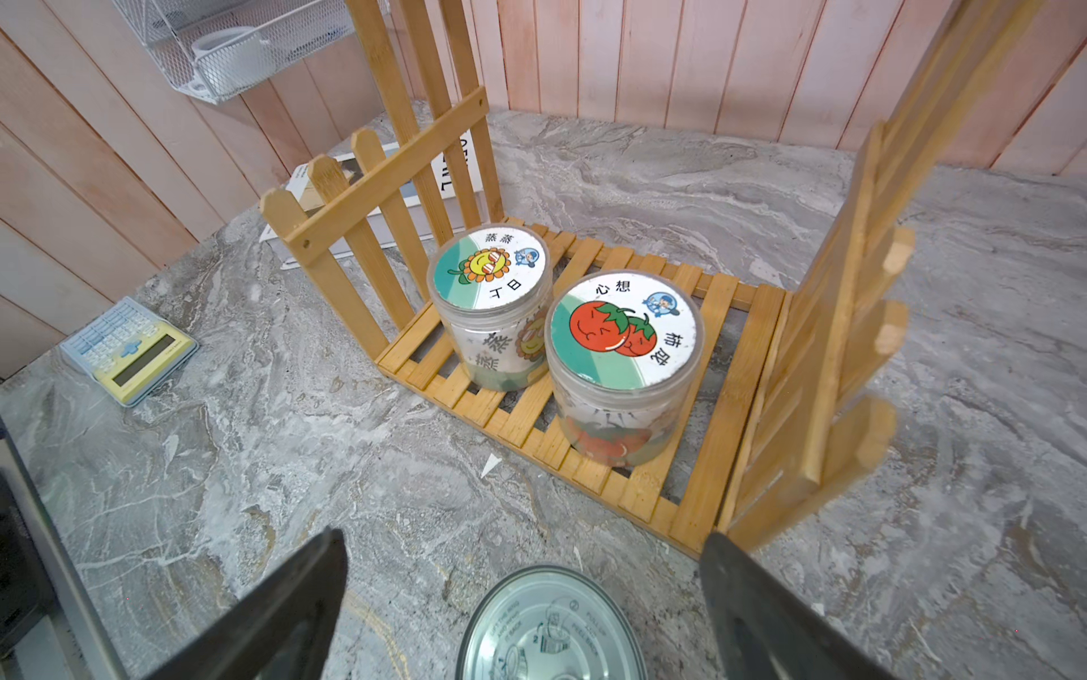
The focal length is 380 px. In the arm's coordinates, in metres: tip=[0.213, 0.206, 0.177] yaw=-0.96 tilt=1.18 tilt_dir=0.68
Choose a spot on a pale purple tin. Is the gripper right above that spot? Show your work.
Pale purple tin: at (547, 630)
Where the gripper would land: (559, 605)
Offset right in the picture ≈ -0.004 m
Offset up in the picture ≈ -0.008 m
Picture right, in the arm's axes = (cos(yaw), sin(yaw)) = (cos(-0.96), sin(-0.96)) = (0.574, -0.819)
Picture up, in the arm's axes = (-sin(yaw), cos(yaw)) = (0.819, 0.574)
Move = offset right × picture right + offset up × picture up = -0.004 × (0.574, -0.819) + (-0.008) × (0.819, 0.574) = (-0.009, -0.001) m
Goal = tip + move = (0.213, 0.206) + (-0.009, -0.001) = (0.204, 0.205) m
Length of the move = √((-0.009)² + (-0.001)²) = 0.009 m
Lined up (within 0.02 m)? 0.009 < 0.02, so yes
